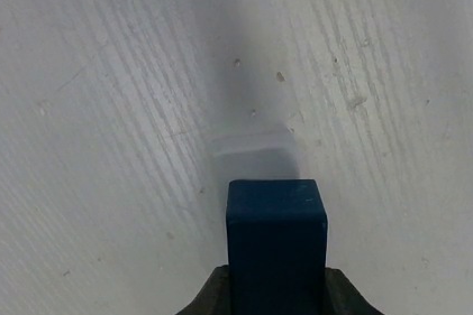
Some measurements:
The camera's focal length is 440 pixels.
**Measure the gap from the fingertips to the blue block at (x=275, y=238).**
approximately 22 millimetres

